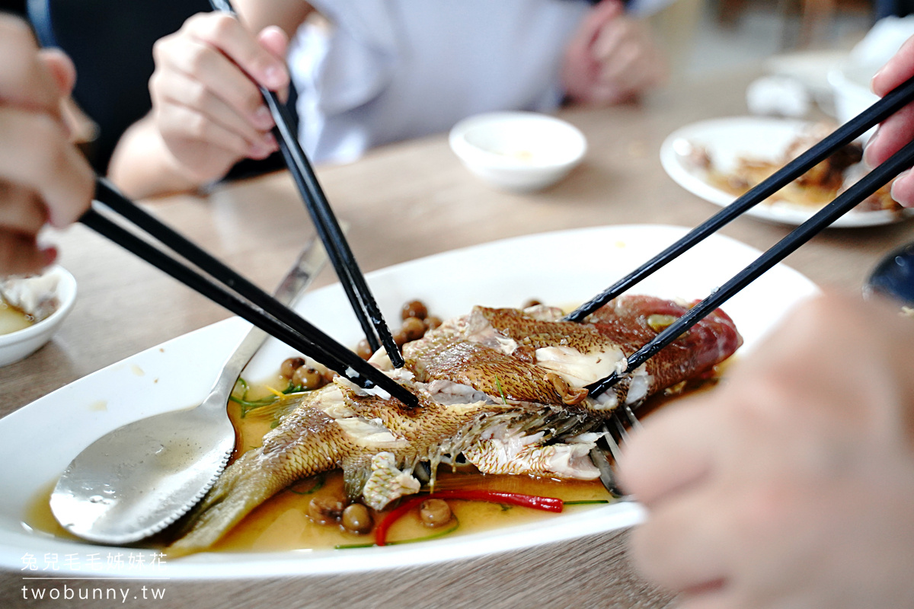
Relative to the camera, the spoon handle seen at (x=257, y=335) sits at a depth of 13.4 inches.
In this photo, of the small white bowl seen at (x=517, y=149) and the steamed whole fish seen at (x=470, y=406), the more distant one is the small white bowl.
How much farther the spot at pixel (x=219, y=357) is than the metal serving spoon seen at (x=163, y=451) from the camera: 1.8 inches.
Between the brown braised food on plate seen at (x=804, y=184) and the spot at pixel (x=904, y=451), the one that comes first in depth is the spot at pixel (x=904, y=451).
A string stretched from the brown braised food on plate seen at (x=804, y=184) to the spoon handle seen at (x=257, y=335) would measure 15.1 inches.
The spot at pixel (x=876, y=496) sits 6.6 inches from the camera.
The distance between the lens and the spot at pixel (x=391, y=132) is 26.4 inches.
